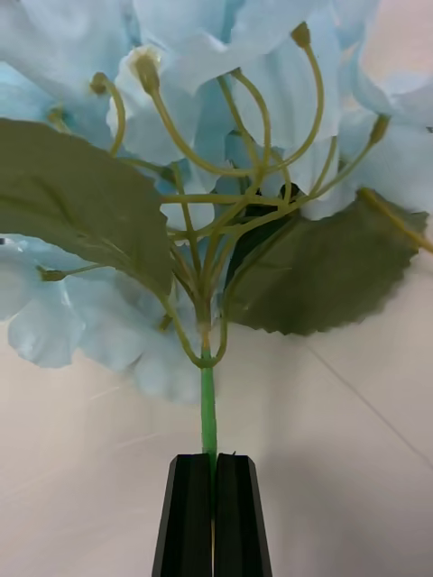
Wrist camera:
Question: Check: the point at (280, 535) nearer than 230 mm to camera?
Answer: Yes

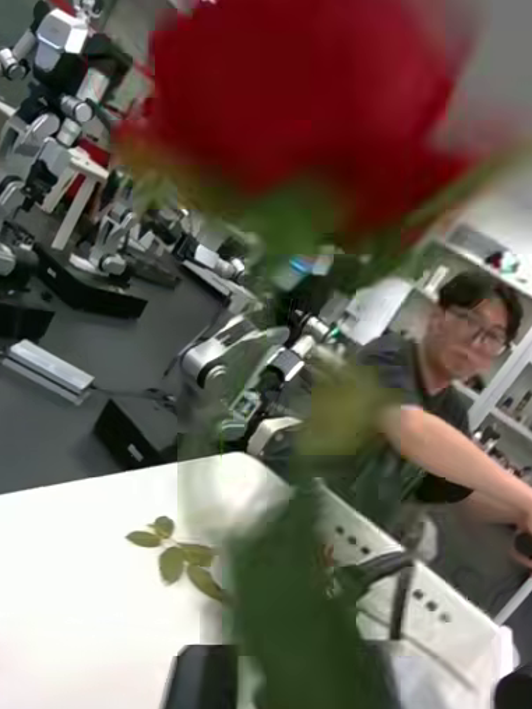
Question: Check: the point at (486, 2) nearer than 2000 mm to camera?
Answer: No

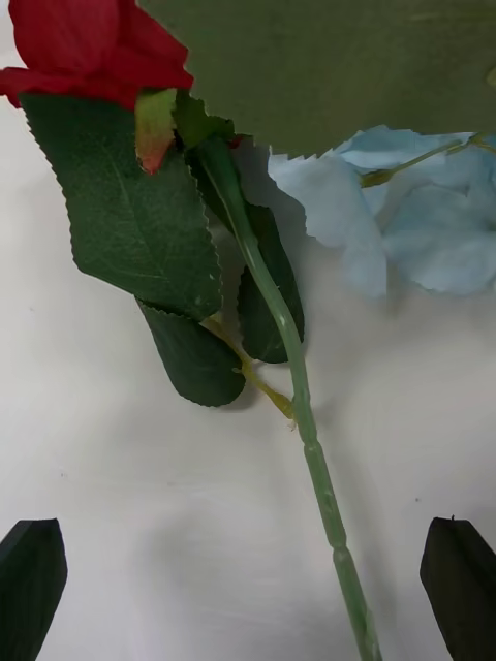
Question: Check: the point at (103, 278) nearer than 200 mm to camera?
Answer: Yes

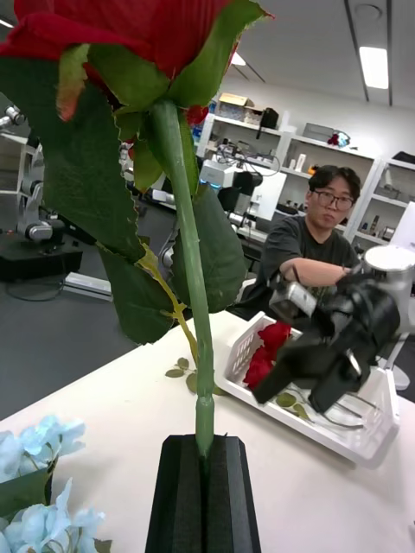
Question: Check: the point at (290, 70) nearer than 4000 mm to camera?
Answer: No

